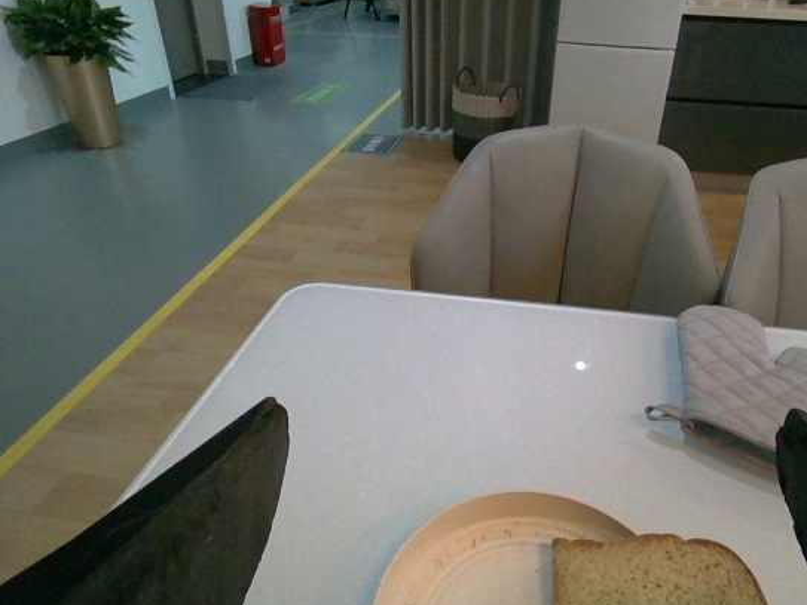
Question: Does the bread appear on the left or right relative to the tool tip? Reply in plain English.
Answer: Measured against the claw, the bread lies right.

Question: What's the sideways correction so the jaws line up with the plate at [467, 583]? Reply in plain English.
Answer: To line the gripper up with the plate, it needs to move 0.6 inches to the left.

Question: How far ahead, along the approach direction, is the plate from the gripper fingers? Reply in plain English.
Answer: In the pointing direction, the distance still to close between the jaws and the plate is 8.0 inches.

Question: how much further does the gripper need to advance to be level with the bread
Reply in plain English.
Answer: Moving straight along its axis, the tool tip reaches the level of the bread after 6.8 inches.

Question: Does the robot need to move its hand up or down, as its camera sees things, to point at the plate? Reply in plain English.
Answer: To point right at the plate, the image-frame shift for the gripper is down.

